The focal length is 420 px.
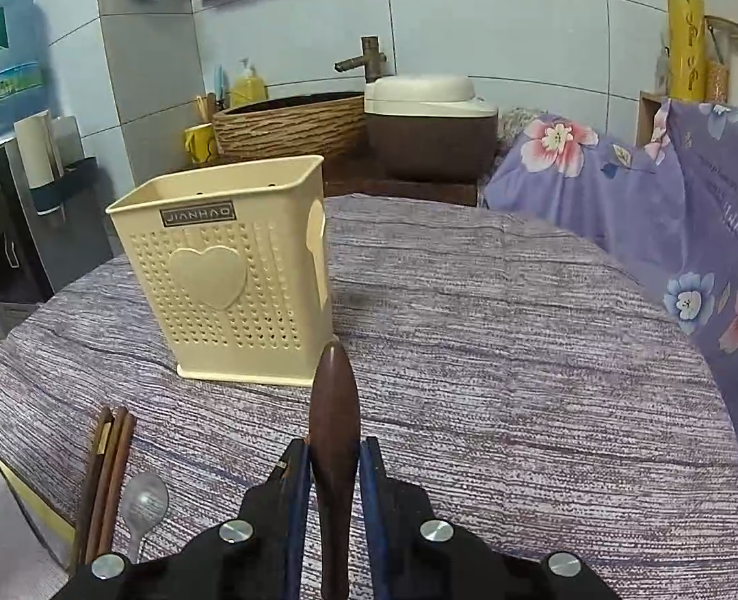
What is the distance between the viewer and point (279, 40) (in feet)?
3.391

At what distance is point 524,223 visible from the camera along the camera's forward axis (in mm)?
530

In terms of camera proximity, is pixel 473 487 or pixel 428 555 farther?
pixel 473 487

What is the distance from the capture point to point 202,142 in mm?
1063

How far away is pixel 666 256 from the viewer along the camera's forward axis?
663 mm

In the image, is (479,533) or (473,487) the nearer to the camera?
(479,533)

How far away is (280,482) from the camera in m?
0.090

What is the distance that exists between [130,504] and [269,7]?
1254 millimetres

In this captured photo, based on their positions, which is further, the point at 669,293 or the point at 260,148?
the point at 260,148

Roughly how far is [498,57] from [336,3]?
456 mm

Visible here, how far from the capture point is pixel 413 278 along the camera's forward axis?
0.432m

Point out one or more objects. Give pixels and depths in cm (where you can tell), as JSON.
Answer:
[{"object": "steel-bowled spoon", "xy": [332, 449], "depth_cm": 11.4}, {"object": "small clear plastic spoon", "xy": [143, 503]}, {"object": "grey-purple woven cloth", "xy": [503, 382], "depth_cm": 29.6}]

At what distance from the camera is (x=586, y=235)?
64.2 centimetres

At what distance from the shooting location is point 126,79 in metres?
0.816

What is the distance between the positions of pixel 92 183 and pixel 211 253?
0.866m

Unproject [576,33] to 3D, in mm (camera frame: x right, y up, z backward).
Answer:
(567, 725, -860)

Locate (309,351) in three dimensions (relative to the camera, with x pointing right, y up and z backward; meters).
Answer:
(-0.042, -0.036, -0.295)

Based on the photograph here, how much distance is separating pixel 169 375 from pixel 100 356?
107 millimetres
